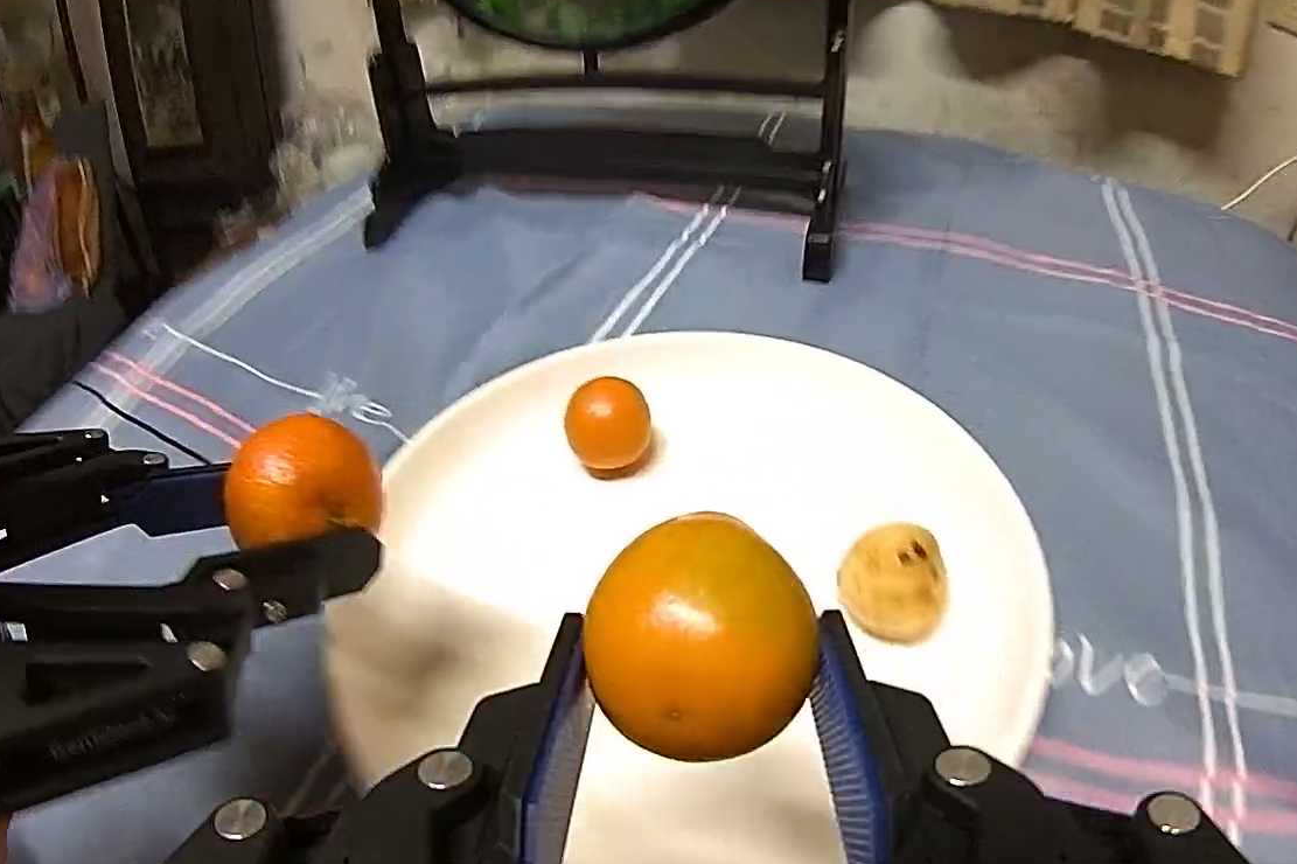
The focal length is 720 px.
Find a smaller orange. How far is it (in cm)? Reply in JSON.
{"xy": [609, 419], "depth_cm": 28.7}
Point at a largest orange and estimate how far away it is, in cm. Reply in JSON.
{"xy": [701, 646], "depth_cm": 9.7}
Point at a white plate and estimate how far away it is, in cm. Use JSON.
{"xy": [499, 535], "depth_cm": 28.2}
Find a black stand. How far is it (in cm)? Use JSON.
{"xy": [427, 155], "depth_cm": 52.2}
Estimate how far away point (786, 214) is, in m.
0.500
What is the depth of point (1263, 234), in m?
0.463
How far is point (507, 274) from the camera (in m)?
0.428
